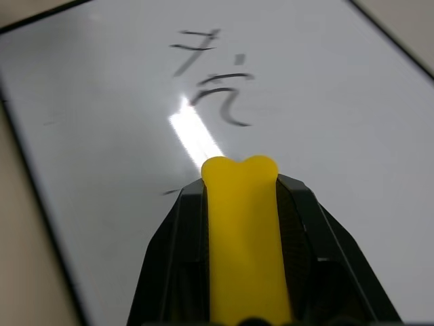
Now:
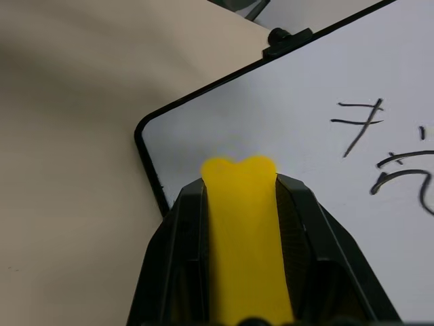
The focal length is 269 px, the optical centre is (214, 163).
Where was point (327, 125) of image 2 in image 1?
[167, 49]
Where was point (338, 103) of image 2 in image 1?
[181, 31]
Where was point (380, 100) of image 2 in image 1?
[218, 30]
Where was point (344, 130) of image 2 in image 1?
[180, 54]
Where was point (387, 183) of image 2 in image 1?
[205, 98]
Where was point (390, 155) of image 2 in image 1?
[211, 76]
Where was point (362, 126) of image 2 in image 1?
[196, 51]
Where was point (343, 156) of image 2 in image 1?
[174, 75]
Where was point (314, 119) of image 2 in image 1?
[158, 43]
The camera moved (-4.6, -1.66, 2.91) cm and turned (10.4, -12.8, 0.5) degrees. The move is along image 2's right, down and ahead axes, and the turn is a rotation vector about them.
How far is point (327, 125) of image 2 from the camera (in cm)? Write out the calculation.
In image 1: (167, 49)
Lens distortion: small
Corrected for the turn = (167, 49) rotated by (-10.4, 12.8, -0.5) degrees = (228, 104)
Shift in x = 228 - 327 = -99 px
Pixels from centre = 228 - 214 = 14 px
Depth = (focal length * move right - pixels from centre * move ahead) / shift = (269 * (-4.6) - 14 * 2.91) / (-99) = (-1237.4 - 40.74) / (-99) = -1278.14 / (-99) = 12.9 cm
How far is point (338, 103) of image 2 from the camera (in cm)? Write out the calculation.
In image 1: (181, 31)
Lens distortion: small
Corrected for the turn = (181, 31) rotated by (-10.4, 12.8, -0.5) degrees = (241, 88)
Shift in x = 241 - 338 = -97 px
Pixels from centre = 241 - 214 = 27 px
Depth = (focal length * move right - pixels from centre * move ahead) / shift = (269 * (-4.6) - 27 * 2.91) / (-97) = (-1237.4 - 78.57) / (-97) = -1315.97 / (-97) = 13.6 cm
